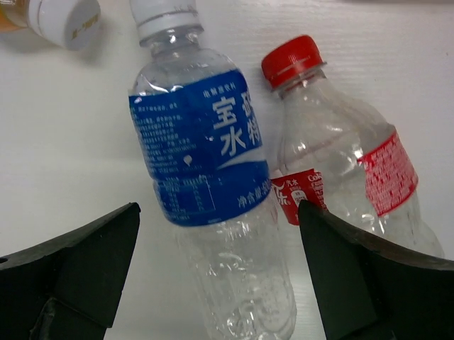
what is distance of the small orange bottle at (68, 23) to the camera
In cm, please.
Depth: 12.9 centimetres.
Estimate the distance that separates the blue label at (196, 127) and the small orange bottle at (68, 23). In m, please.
That's roughly 0.078 metres.
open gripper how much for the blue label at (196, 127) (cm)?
It measures about 5.8 centimetres.
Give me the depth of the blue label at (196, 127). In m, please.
I'd say 0.123 metres.
